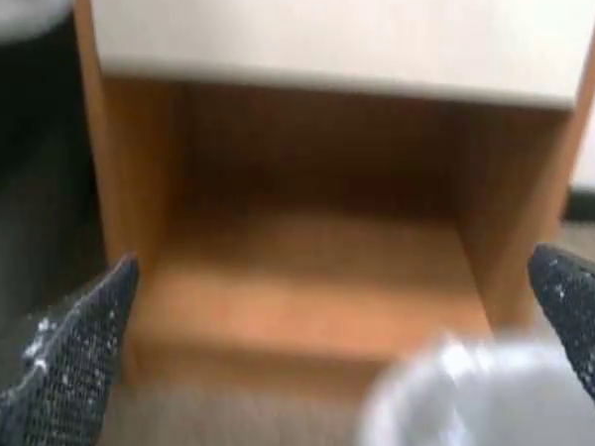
Is the spot at pixel (414, 256) less than 0.4m out from the lens? True or false?
false

Roughly how far is the spot at pixel (483, 86) from the spot at pixel (427, 0) in the actual scene, in m?
around 0.07m

Of the spot at pixel (427, 0) and the spot at pixel (322, 339), which sits deeper in the scene?
the spot at pixel (322, 339)

If I'm looking through this camera, how far away is the spot at pixel (365, 396), in m?
around 0.53m

I need the actual distance from the spot at pixel (365, 396) to the spot at pixel (414, 256), not the on-screen one. In m, please.
around 0.17m

